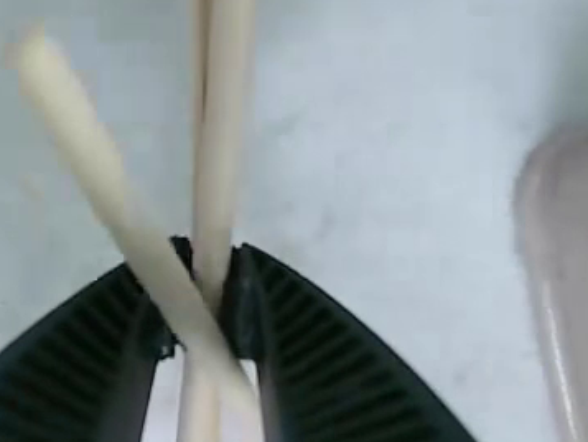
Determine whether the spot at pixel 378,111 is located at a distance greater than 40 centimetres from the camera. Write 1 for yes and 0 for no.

0

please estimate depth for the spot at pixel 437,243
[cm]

17.9 centimetres

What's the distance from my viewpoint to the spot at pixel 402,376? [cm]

10.2 centimetres

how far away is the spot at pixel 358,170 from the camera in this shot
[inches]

6.6 inches

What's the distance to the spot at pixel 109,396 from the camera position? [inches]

3.9 inches

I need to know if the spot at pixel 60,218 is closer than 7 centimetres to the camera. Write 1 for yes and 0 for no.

0

